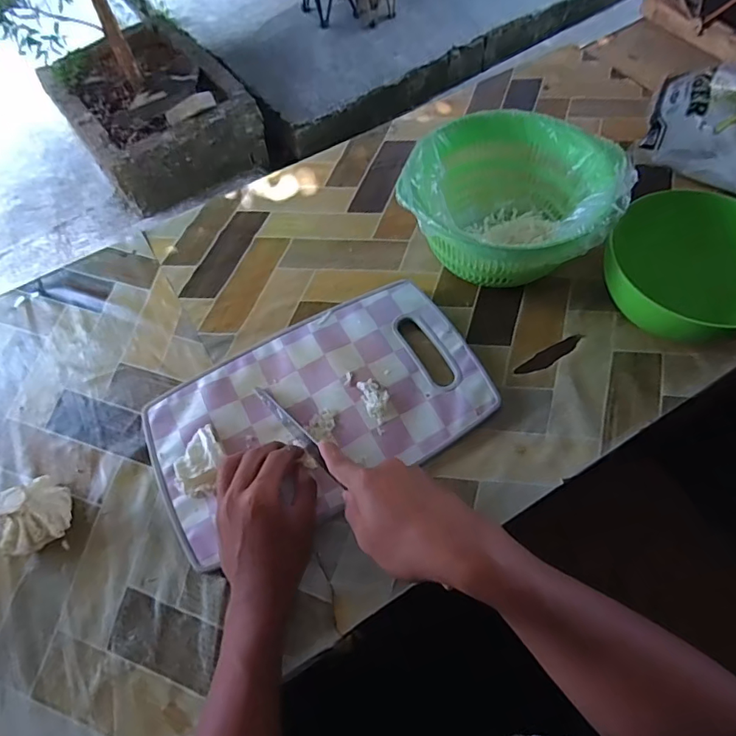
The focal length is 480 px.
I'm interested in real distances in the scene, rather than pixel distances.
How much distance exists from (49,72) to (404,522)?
2.65 m

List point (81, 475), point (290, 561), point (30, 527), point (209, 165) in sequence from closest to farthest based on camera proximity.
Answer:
point (290, 561) → point (30, 527) → point (81, 475) → point (209, 165)

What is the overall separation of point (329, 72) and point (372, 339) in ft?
7.46

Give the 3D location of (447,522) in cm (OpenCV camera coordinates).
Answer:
(5.9, 11.4, 35.8)

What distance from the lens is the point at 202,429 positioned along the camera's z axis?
50.5 centimetres

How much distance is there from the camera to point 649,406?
1.700 ft

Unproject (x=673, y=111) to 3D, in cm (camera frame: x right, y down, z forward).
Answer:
(42.3, -35.5, 67.0)

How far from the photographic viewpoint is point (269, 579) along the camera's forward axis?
15.82 inches

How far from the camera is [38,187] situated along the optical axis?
2.24m

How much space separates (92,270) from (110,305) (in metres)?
0.08

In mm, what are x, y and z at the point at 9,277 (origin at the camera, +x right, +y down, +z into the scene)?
(-1493, -379, 2017)

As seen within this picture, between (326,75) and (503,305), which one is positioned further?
(326,75)

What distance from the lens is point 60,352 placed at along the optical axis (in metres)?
0.60

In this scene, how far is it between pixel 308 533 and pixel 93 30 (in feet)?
8.09

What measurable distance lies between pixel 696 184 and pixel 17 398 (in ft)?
3.02

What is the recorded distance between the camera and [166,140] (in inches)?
77.01

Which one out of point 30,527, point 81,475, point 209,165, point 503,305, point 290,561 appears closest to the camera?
point 290,561

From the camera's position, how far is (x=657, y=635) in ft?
1.13

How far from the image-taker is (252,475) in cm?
43.3

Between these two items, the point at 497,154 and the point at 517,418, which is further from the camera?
the point at 497,154

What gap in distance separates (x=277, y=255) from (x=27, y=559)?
17.48 inches

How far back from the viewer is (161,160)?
1961 mm

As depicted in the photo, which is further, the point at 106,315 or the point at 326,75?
the point at 326,75
